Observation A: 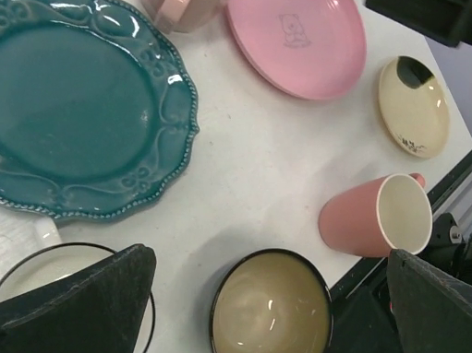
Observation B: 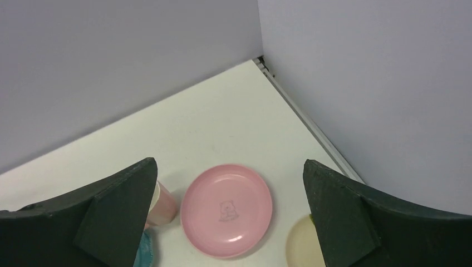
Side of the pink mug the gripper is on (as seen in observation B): right
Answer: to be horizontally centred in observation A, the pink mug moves left.
